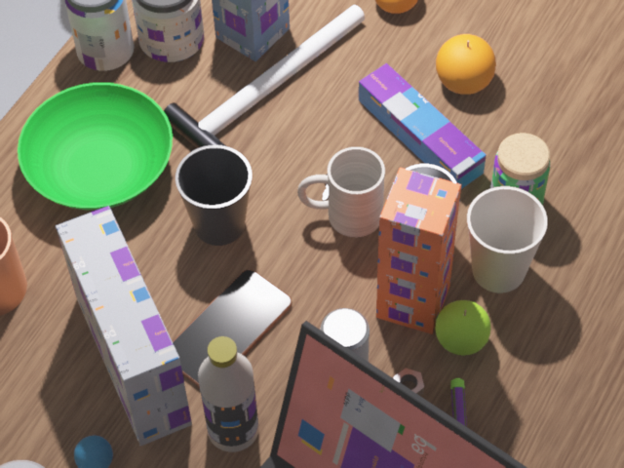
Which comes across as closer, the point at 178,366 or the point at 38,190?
the point at 178,366

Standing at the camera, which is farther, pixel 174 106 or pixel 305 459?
pixel 174 106

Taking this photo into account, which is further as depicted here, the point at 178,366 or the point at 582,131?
the point at 582,131

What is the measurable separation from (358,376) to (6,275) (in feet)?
1.536

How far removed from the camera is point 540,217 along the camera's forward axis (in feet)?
5.769

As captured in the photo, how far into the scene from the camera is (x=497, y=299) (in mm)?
1817

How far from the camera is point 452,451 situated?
1.510 meters

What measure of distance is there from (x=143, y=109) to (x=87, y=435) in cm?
44.0

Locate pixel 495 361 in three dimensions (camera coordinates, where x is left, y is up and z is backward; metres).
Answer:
(-0.214, -0.148, -1.772)

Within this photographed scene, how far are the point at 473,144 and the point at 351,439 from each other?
0.466 metres

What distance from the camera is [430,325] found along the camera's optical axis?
177.5cm

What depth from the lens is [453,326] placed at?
1.736m

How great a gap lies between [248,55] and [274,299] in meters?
0.379

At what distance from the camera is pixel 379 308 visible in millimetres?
1785

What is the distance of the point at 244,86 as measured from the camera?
6.554ft

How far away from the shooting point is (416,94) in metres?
1.935

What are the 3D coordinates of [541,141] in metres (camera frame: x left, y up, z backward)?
(-0.273, 0.109, -1.811)
